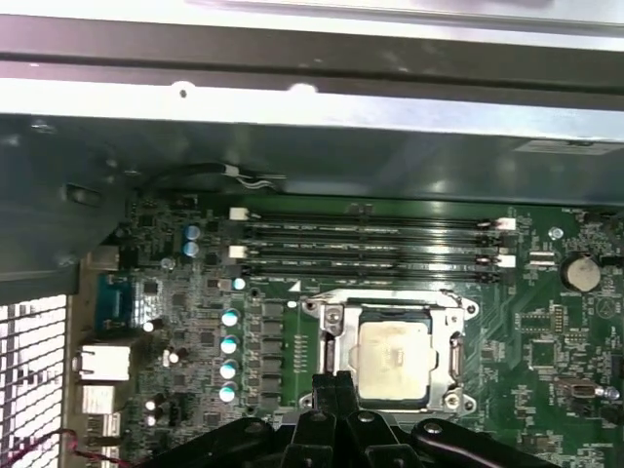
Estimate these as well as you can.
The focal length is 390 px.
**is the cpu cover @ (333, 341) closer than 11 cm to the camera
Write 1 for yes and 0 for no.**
0

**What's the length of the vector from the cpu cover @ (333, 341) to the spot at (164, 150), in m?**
about 0.134 m

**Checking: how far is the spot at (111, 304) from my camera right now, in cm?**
about 20.9 cm

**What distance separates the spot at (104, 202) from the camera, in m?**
about 0.156 m

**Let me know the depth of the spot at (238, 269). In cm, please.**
about 20.4 cm

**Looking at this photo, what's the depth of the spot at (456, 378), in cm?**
about 21.9 cm

